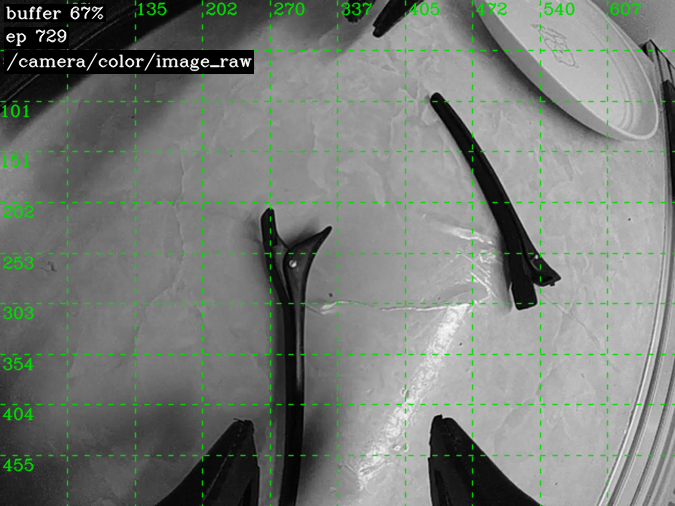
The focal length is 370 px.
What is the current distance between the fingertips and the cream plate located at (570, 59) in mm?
roughly 313 mm
